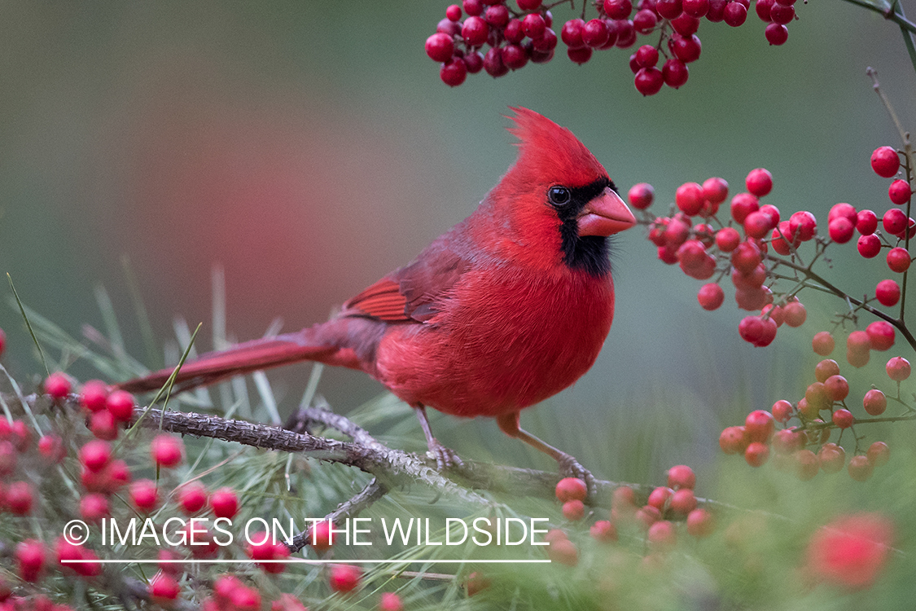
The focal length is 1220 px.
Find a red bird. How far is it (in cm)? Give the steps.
Pixel: (475, 299)
Edges: (131, 390), (633, 218)
Apparent span = sqrt((633 - 131)^2 + (390 - 218)^2) = 531 px
Physical span: about 21.5 cm
Depth = focal length * physical span / apparent span = 1220 * 21.5 / 531 = 49.4 cm
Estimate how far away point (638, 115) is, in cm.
67.3
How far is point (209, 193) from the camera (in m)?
0.68
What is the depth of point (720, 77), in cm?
64.8
